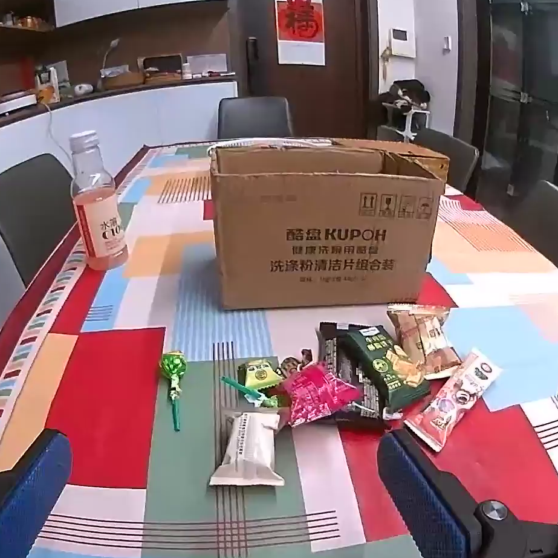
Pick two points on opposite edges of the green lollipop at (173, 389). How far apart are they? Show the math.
Real size ≈ 6.8 cm
Edge pixels: (173, 351), (173, 429)
Size in pixels = 429 - 351 = 78 px
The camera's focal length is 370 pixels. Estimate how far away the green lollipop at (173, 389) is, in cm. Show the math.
Distance = focal length × real size / size in pixels = 370 × 6.8 / 78 = 32.3 cm
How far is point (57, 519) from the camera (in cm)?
22.5
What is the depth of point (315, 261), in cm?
36.2
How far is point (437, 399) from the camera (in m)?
0.271
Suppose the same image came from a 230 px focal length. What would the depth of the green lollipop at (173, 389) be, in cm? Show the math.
Distance = focal length × real size / size in pixels = 230 × 6.8 / 78 = 20.1 cm
